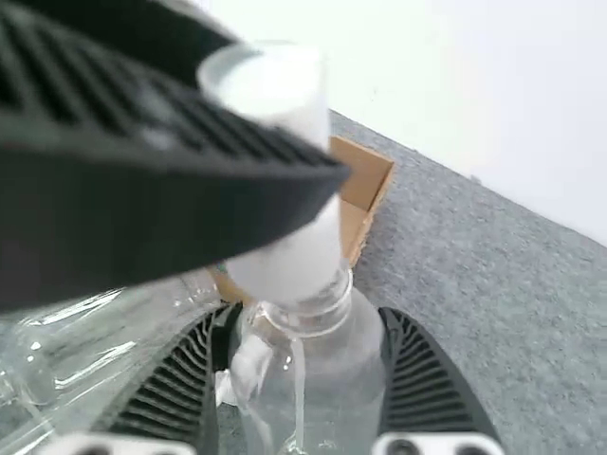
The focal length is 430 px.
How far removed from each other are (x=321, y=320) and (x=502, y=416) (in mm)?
218

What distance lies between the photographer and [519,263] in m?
0.380

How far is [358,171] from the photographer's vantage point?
35.4 centimetres

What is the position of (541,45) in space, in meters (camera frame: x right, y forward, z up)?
(0.204, 0.381, 0.163)

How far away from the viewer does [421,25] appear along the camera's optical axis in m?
0.419

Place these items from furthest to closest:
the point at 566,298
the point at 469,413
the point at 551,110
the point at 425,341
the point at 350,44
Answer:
1. the point at 350,44
2. the point at 551,110
3. the point at 566,298
4. the point at 425,341
5. the point at 469,413

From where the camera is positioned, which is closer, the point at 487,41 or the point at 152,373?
the point at 152,373

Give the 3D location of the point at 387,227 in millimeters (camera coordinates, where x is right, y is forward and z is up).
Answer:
(65, 367, 0)

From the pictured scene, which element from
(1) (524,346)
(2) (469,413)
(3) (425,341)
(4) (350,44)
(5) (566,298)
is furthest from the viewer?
(4) (350,44)

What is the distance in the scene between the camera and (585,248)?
429 millimetres

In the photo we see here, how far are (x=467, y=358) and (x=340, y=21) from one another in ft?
1.170

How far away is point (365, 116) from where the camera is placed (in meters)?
0.494

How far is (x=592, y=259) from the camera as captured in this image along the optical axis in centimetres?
41.9

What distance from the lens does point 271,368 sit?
103 millimetres

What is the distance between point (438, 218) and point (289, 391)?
1.062ft

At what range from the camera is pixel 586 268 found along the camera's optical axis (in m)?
0.403

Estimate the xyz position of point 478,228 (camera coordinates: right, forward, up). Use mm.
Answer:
(157, 405, -1)

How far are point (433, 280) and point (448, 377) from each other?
254mm

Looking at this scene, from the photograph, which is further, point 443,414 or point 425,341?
point 425,341

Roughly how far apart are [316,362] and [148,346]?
148 mm

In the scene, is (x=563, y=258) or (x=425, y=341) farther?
(x=563, y=258)

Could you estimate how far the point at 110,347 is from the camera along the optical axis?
20.9cm

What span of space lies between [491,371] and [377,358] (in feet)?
0.707
